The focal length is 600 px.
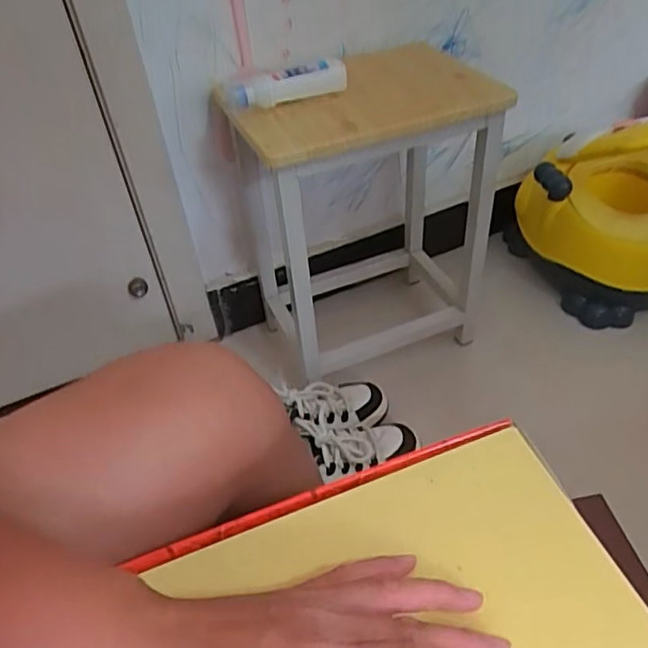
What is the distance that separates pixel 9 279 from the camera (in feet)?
2.987

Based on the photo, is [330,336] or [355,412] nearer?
[355,412]

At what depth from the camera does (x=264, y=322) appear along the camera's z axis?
113.3cm

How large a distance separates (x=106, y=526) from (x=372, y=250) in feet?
2.739

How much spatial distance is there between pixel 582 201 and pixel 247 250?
0.570 m

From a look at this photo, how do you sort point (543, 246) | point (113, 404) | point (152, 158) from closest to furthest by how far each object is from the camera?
point (113, 404) → point (152, 158) → point (543, 246)

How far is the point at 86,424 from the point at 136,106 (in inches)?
26.82

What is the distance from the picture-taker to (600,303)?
1058 millimetres

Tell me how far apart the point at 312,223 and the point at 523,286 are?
41.7 centimetres

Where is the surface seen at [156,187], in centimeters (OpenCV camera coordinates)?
(-27.8, -22.8, 101.5)

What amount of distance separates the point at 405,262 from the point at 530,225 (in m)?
0.237

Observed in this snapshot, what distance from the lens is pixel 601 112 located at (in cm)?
118.8

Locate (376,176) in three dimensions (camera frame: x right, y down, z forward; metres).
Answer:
(0.092, -0.255, 1.043)

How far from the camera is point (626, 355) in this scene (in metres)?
1.062

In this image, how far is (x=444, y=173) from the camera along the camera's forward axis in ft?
3.711

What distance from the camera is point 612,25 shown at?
3.436 feet

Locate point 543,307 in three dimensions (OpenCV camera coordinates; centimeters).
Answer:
(40.8, -3.0, 109.6)

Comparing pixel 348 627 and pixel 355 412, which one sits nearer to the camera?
pixel 348 627

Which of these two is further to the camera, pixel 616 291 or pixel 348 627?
pixel 616 291

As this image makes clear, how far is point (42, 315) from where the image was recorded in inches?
36.91

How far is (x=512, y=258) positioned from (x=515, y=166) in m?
0.187

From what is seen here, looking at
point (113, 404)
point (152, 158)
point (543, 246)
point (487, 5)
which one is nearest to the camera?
point (113, 404)

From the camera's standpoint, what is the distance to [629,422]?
1.095m
